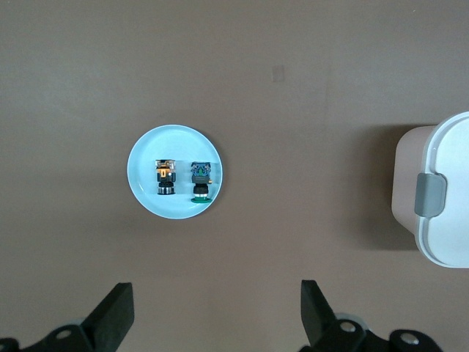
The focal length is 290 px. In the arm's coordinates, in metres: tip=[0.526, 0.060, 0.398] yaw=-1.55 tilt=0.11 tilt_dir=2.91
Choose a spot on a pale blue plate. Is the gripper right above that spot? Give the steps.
Pale blue plate: at (176, 142)
Where the gripper would land: (237, 170)
Gap right in the picture ≈ -0.116 m
Gap up in the picture ≈ 0.057 m
Picture right, in the arm's axes = (cos(yaw), sin(yaw)) = (cos(-1.55), sin(-1.55)) = (0.021, -1.000)
Picture up, in the arm's axes = (-sin(yaw), cos(yaw)) = (1.000, 0.021)
Move = gap right · picture right + gap up · picture up = -0.116 · (0.021, -1.000) + 0.057 · (1.000, 0.021) = (0.055, 0.117) m
Goal = tip + move = (0.526, 0.060) + (0.055, 0.117) = (0.581, 0.177) m
Length of the move = √(0.055² + 0.117²) = 0.129 m
Lined up (within 0.02 m)? 0.129 ≥ 0.02, so no
